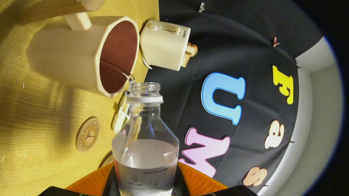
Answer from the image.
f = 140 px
distance camera to the cup at [87, 54] - 65mm.
est. distance the point at [82, 76] to the bottle at [146, 151] - 76mm.
farther from viewpoint the point at [92, 62] vs the bottle at [146, 151] - The bottle at [146, 151].
line length the point at [231, 140] to the cup at [87, 54] - 868mm.
the point at [231, 140] distance from viewpoint - 756mm.
depth offset the point at [175, 51] relative to the point at [34, 97] - 326mm.
